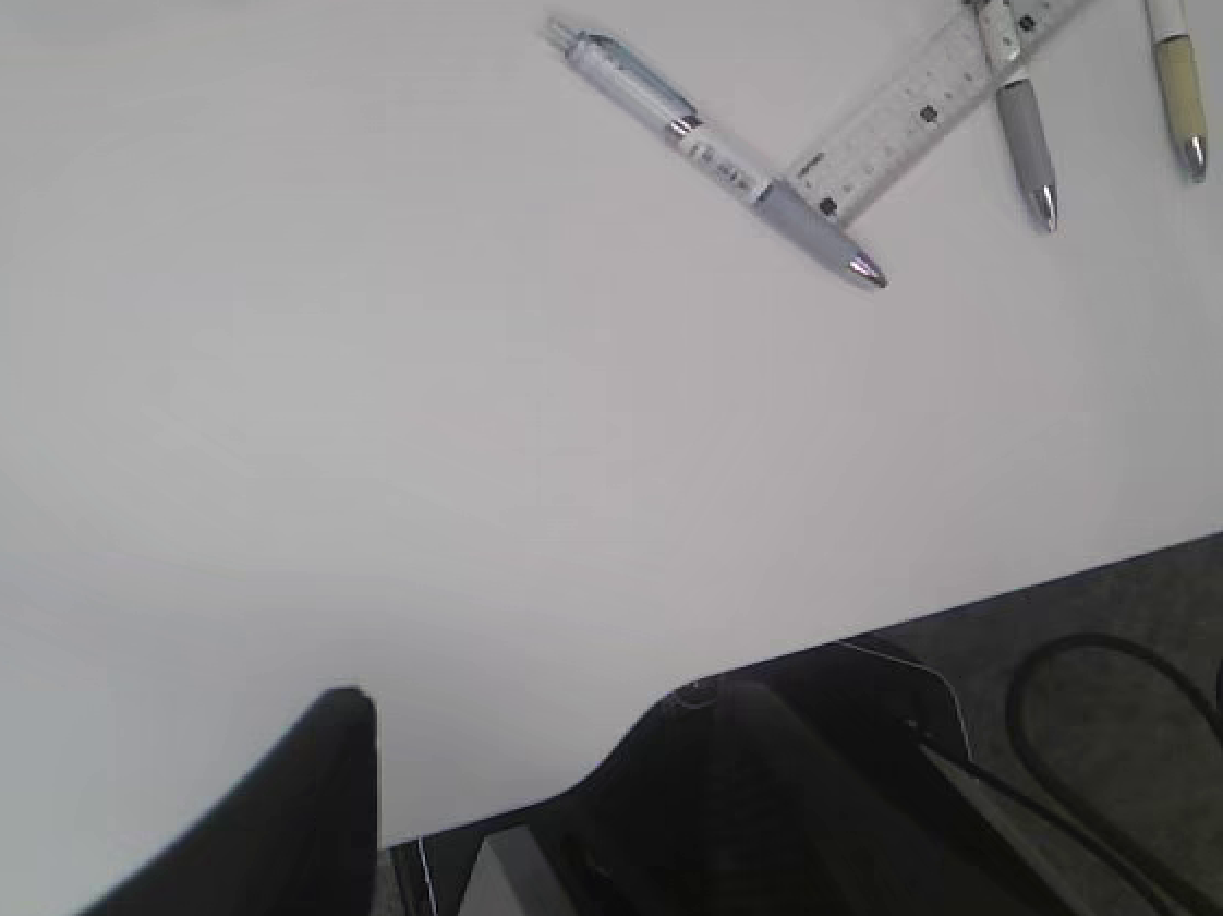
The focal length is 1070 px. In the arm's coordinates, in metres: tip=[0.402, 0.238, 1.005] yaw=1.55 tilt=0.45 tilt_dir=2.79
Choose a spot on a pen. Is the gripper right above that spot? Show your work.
Pen: pixel (600, 59)
Going straight down, the gripper lands at: (422, 618)
Gap right in the image ≈ 0.057 m
Gap up in the image ≈ 0.191 m
Image right, in the arm's axes = (cos(yaw), sin(yaw)) = (cos(1.55), sin(1.55)) = (0.021, 1.000)
Image up, in the arm's axes = (-sin(yaw), cos(yaw)) = (-1.000, 0.021)
Move = gap right · image right + gap up · image up = 0.057 · (0.021, 1.000) + 0.191 · (-1.000, 0.021) = (-0.190, 0.061) m
New position = tip + move = (0.402, 0.238) + (-0.190, 0.061) = (0.212, 0.299) m
Length of the move = √((-0.190)² + 0.061²) = 0.200 m
Lined up (within 0.02 m)? 0.200 ≥ 0.02, so no
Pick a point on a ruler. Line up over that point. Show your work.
Ruler: pixel (949, 79)
Going straight down, the gripper lands at: (422, 618)
Gap right in the image ≈ 0.187 m
Gap up in the image ≈ 0.196 m
Image right, in the arm's axes = (cos(yaw), sin(yaw)) = (cos(1.55), sin(1.55)) = (0.021, 1.000)
Image up, in the arm's axes = (-sin(yaw), cos(yaw)) = (-1.000, 0.021)
Move = gap right · image right + gap up · image up = 0.187 · (0.021, 1.000) + 0.196 · (-1.000, 0.021) = (-0.192, 0.191) m
New position = tip + move = (0.402, 0.238) + (-0.192, 0.191) = (0.210, 0.429) m
Length of the move = √((-0.192)² + 0.191²) = 0.271 m
Already lined up (within 0.02 m)? 0.271 ≥ 0.02, so no
